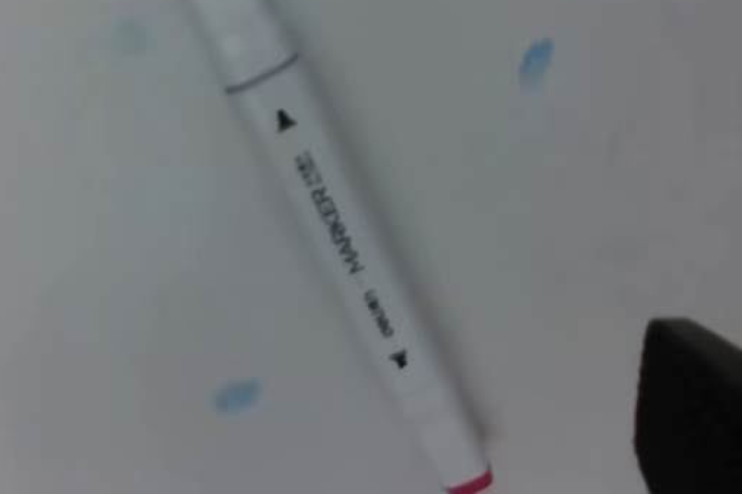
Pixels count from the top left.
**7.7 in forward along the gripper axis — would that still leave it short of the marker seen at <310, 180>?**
No

